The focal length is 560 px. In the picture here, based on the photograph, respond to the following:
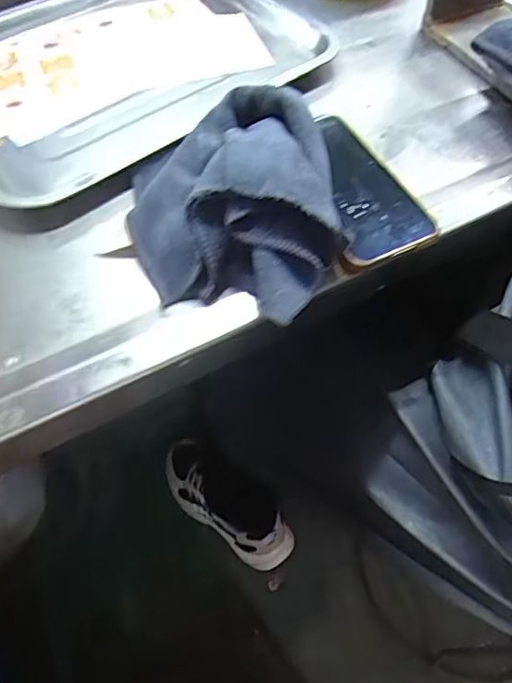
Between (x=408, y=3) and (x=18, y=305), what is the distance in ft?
1.798

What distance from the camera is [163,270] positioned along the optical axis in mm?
387

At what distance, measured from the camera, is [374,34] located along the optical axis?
0.579 m

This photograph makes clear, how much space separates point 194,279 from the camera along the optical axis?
376mm

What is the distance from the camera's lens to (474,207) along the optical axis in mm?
431

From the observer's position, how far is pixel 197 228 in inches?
14.40

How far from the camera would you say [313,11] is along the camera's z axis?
602 mm

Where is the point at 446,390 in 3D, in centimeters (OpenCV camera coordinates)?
(15.2, 3.9, 43.9)

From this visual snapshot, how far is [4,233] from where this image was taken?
41.5 centimetres

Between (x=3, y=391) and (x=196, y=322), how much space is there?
0.124 meters

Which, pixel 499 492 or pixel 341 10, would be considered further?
pixel 341 10

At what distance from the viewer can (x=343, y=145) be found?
0.459m

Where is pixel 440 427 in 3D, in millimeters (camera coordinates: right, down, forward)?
(146, 68, 436)

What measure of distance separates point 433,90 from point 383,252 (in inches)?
9.35

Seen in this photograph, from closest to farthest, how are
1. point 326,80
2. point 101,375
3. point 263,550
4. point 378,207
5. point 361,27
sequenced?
point 101,375, point 378,207, point 326,80, point 361,27, point 263,550

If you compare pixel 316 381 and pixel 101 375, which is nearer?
pixel 101 375

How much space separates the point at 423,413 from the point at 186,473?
619 millimetres

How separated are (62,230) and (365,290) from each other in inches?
9.04

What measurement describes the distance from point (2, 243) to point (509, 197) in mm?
391

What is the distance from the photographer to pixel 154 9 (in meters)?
0.601

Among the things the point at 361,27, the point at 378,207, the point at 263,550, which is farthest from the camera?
the point at 263,550

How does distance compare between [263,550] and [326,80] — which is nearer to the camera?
[326,80]

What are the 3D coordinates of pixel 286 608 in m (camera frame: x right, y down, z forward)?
(0.051, 0.439, 0.930)
